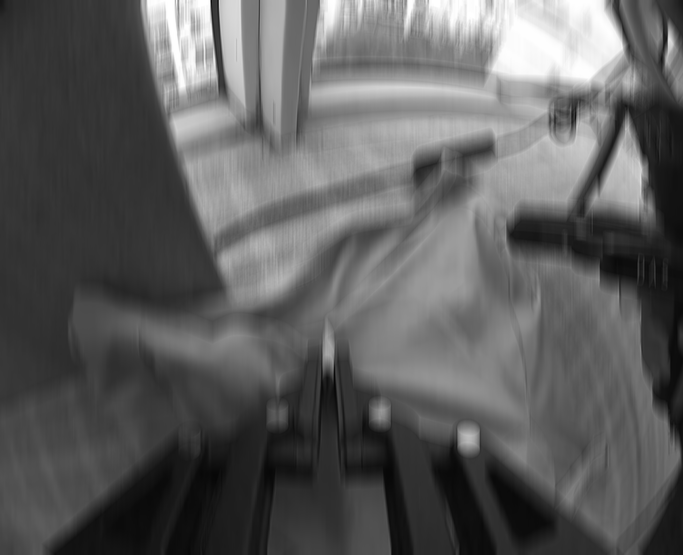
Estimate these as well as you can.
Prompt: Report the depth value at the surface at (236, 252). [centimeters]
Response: 19.7 centimetres

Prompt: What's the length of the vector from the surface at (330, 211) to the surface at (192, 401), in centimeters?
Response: 17.2 centimetres

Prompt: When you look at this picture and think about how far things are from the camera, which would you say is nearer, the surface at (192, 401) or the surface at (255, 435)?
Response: the surface at (255, 435)

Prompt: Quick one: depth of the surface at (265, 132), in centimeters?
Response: 26.2 centimetres

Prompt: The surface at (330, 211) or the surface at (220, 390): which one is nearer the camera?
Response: the surface at (220, 390)

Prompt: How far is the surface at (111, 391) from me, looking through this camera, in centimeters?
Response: 10.2 centimetres

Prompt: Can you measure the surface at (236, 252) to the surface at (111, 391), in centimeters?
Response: 12.9 centimetres

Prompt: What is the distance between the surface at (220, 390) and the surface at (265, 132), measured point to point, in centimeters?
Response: 25.4 centimetres

